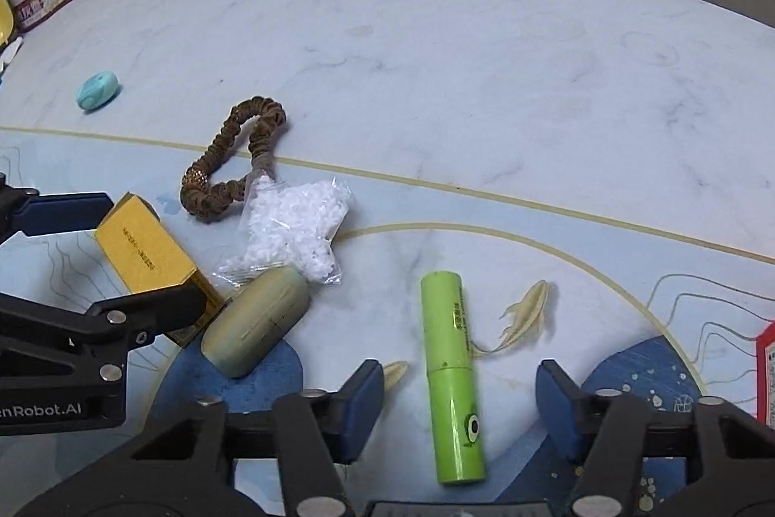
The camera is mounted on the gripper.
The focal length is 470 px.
(1) Between saying the box at (144,254) is on the photo's right and saying it is on the photo's left, which is the mistake, the second or the first?
Solution: The first.
(2) The box at (144,254) never gets reached by a sideways scan starting at the image centre if the scan goes which way, right or left?
Solution: Right.
